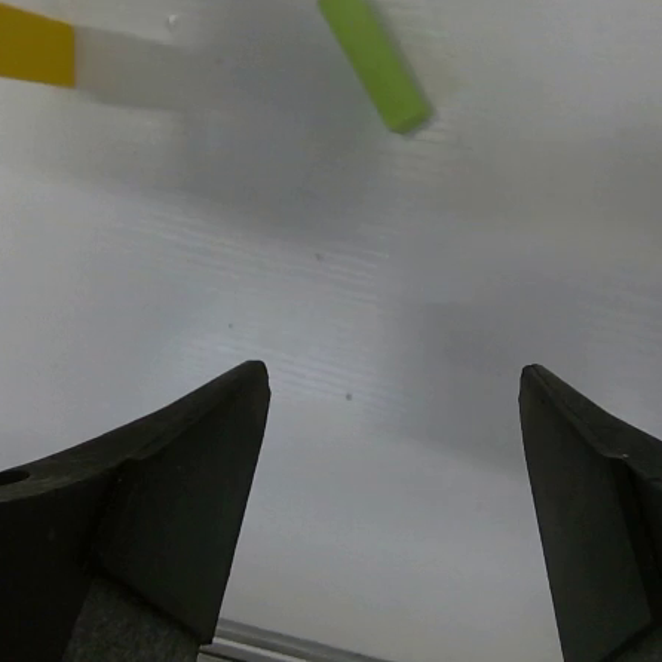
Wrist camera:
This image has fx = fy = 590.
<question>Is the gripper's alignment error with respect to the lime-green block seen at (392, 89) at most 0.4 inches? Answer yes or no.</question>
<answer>no</answer>
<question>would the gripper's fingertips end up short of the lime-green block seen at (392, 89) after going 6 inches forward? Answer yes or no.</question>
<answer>no</answer>
